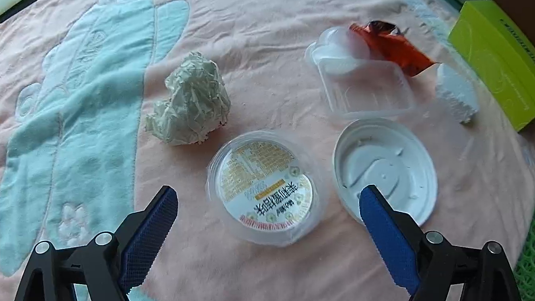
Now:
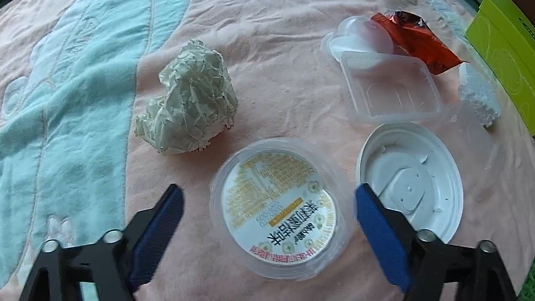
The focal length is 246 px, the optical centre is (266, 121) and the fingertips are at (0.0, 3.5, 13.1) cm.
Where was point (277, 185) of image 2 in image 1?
[263, 168]
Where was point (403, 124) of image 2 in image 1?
[377, 119]
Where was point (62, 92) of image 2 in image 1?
[77, 97]
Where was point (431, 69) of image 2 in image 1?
[406, 71]
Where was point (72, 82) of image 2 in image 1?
[86, 88]
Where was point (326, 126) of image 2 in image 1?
[307, 123]
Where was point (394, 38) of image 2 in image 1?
[370, 45]
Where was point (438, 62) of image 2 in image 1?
[413, 65]
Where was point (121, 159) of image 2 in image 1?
[131, 153]
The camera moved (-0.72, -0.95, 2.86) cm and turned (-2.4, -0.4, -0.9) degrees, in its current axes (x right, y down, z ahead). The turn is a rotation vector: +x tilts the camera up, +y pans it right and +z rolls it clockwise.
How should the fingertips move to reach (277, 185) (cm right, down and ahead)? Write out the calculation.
In image 1: (263, 168)
Lens distortion: small
Corrected for the turn = (263, 168) rotated by (2.4, 0.4, 0.9) degrees = (264, 157)
Shift in y = 157 - 185 = -28 px
Pixels from centre = 157 - 121 = 36 px
Depth = (focal length * move down - pixels from centre * move ahead) / shift = (246 * (-0.95) - 36 * 2.86) / (-28) = (-233.7 - 102.96) / (-28) = -336.66 / (-28) = 12.0 cm
Right of the camera = (x - centre x) * depth / focal length = (277 - 266) * 12.0 / 246 = 0.5 cm
Down from the camera = (y - centre y) * depth / focal length = (185 - 121) * 12.0 / 246 = 3.1 cm
From the fingertips = (right, down, depth) - fingertips = (0.5, 3.1, 12.0) - (0.0, 3.5, 13.1) = (0.5, -0.4, -1.1) cm
Between the fingers? yes
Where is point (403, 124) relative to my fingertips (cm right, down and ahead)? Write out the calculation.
In image 1: (377, 119)
Lens distortion: too large to triangulate
Depth by eye: about 16.4 cm
Right of the camera: about 10.3 cm
Down from the camera: about 0.2 cm
From the fingertips = (right, down, depth) - fingertips = (10.3, 0.2, 16.4) - (0.0, 3.5, 13.1) = (10.3, -3.3, 3.3) cm
Between the fingers? no
